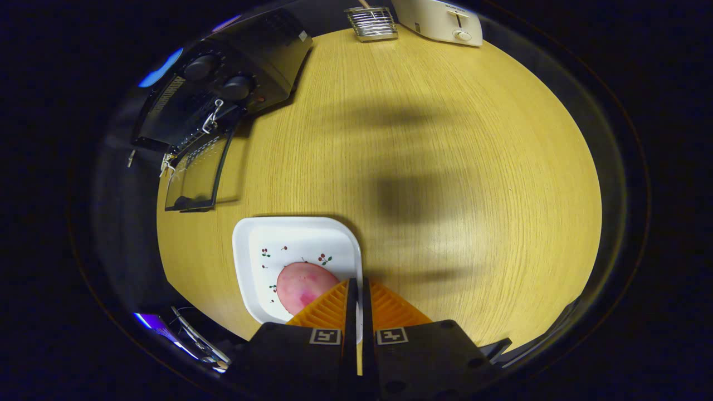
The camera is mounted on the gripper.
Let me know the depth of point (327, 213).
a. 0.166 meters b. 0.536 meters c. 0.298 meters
a.
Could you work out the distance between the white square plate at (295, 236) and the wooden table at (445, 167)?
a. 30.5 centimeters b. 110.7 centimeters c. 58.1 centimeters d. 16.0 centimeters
d.
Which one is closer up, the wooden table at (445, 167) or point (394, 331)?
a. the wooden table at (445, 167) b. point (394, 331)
b.
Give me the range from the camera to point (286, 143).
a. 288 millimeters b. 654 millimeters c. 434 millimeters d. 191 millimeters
d.
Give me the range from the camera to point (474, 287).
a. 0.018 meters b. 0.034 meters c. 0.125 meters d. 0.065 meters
c.
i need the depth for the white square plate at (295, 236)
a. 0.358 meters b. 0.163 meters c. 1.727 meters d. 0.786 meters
b.
